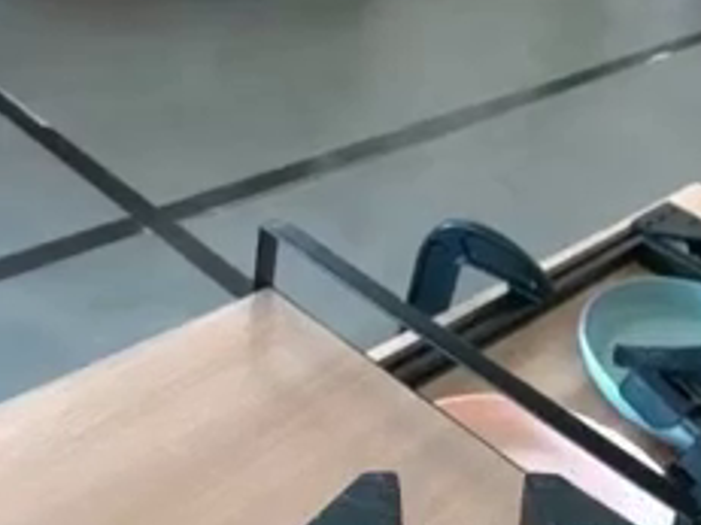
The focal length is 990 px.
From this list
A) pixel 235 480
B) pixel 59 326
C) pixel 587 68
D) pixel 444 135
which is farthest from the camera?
pixel 587 68

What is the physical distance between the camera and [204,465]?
1.060 feet

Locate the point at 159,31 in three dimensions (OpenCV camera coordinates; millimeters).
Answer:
(-618, -742, 3290)

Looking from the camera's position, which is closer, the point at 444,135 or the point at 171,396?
the point at 171,396

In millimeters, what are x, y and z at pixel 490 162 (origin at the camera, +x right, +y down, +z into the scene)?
(413, -289, 2918)

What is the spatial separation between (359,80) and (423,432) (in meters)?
2.960

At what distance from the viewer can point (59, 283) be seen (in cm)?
209.2

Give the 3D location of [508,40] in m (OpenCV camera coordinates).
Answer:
(0.607, -0.840, 3.827)

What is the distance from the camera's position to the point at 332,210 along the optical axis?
8.308ft

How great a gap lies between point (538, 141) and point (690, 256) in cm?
237.2

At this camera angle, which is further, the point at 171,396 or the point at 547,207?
the point at 547,207

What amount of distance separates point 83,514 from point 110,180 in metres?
2.249

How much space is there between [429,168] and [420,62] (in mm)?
791

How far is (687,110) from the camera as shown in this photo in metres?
3.547

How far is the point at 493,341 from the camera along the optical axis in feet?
2.179

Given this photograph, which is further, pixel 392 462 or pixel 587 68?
pixel 587 68

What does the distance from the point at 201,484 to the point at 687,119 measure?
3.426m

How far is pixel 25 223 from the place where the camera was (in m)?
2.258

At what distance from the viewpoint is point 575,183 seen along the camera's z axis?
2894mm

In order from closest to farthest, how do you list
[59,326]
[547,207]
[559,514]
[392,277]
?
[559,514], [59,326], [392,277], [547,207]

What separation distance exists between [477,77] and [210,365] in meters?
3.193

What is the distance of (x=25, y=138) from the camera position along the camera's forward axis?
2.576 m

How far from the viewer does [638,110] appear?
3463 mm
